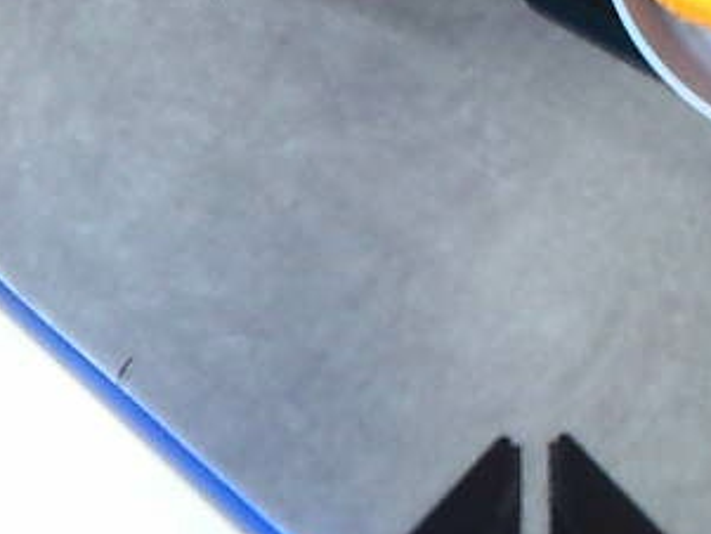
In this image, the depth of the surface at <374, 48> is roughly four hundred six millimetres.
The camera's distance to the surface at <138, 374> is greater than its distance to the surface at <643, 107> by eighty-one millimetres.
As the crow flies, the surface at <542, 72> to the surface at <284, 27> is one hundred fourteen millimetres.
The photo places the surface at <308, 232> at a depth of four hundred four millimetres.
